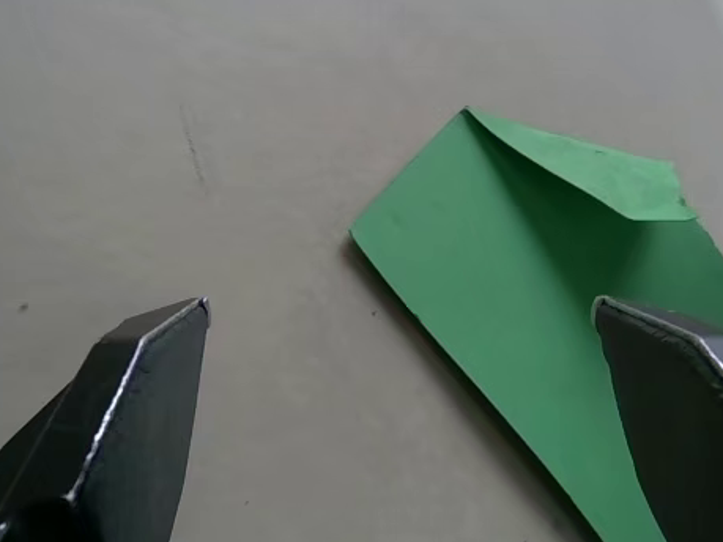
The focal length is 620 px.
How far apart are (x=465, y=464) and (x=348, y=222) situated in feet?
0.200

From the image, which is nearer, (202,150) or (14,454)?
(14,454)

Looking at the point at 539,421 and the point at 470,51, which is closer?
the point at 539,421

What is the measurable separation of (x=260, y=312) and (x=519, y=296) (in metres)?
0.079

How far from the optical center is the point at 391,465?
0.419ft

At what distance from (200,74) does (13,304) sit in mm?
64

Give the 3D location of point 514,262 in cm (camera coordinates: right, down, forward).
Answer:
(4.3, -0.2, 17.5)

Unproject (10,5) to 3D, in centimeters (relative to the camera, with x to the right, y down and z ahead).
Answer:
(-6.7, -5.1, 11.7)

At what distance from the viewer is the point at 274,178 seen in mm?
138

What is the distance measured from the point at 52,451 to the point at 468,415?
10.2 centimetres

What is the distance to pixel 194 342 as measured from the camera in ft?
0.311

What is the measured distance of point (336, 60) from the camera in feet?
0.539

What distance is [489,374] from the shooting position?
0.500ft

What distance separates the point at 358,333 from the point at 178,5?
85 mm

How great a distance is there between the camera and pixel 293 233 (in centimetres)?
13.3

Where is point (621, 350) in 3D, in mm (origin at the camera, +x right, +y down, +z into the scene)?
(39, 12, 93)

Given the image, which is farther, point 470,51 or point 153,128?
point 470,51

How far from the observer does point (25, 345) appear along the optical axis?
0.098 m

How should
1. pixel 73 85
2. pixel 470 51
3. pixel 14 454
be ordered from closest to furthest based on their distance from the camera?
pixel 14 454 < pixel 73 85 < pixel 470 51

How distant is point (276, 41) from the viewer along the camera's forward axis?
15.4cm

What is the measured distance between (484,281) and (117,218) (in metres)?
0.094

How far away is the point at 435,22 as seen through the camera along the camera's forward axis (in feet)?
0.654

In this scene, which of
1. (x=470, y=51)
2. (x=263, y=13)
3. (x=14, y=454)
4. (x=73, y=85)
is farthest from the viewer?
(x=470, y=51)
